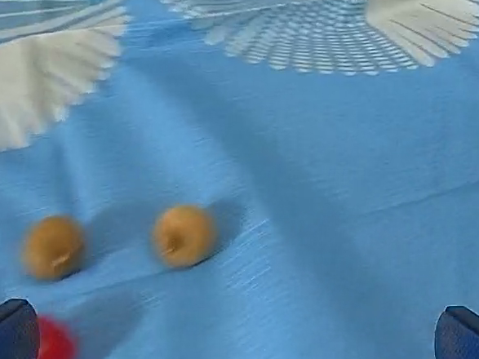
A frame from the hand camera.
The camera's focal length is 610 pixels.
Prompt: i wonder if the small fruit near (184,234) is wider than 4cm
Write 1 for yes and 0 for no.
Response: 0

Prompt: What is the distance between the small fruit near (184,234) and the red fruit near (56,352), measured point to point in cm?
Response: About 7.3cm, straight-line.

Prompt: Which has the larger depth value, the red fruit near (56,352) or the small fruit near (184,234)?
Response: The small fruit.

